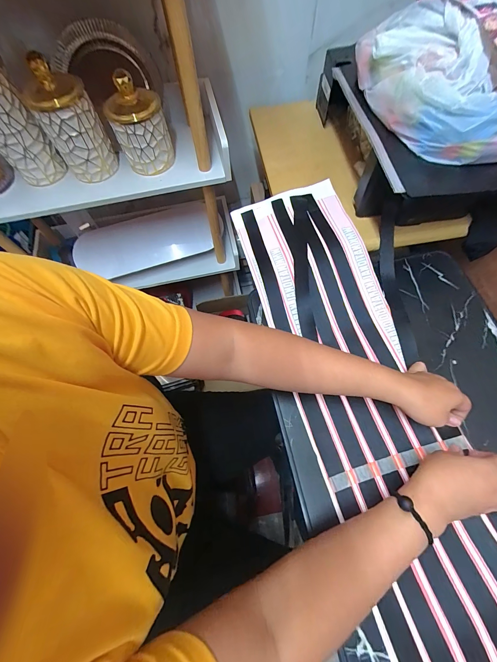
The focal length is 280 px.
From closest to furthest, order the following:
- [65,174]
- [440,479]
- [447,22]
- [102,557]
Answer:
1. [102,557]
2. [440,479]
3. [447,22]
4. [65,174]

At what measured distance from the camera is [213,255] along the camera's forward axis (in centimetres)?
86.6

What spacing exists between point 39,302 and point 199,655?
304 mm

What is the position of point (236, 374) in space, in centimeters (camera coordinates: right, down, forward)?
(-1.6, 5.6, 36.1)

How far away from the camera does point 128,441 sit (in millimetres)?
275

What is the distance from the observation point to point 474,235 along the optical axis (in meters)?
0.53

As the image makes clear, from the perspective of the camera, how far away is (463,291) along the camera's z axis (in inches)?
19.66

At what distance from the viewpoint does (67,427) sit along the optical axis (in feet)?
0.72

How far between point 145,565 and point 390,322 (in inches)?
18.15

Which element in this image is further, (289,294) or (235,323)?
(289,294)

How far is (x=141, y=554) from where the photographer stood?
0.23 m

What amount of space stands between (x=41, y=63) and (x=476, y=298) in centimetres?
85.2

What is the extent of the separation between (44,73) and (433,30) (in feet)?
2.06

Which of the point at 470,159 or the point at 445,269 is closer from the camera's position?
the point at 470,159

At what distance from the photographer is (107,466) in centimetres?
25.7

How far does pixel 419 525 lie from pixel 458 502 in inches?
2.13

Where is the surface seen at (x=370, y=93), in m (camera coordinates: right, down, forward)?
(0.197, -0.383, 0.454)

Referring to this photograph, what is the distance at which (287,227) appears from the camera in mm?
532

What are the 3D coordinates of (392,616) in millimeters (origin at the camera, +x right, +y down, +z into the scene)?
(166, 330, 324)

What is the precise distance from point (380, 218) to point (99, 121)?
58.9 centimetres

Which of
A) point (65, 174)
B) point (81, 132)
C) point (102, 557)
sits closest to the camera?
point (102, 557)

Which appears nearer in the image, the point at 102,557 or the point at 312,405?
the point at 102,557

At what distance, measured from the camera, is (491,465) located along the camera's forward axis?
32.4cm
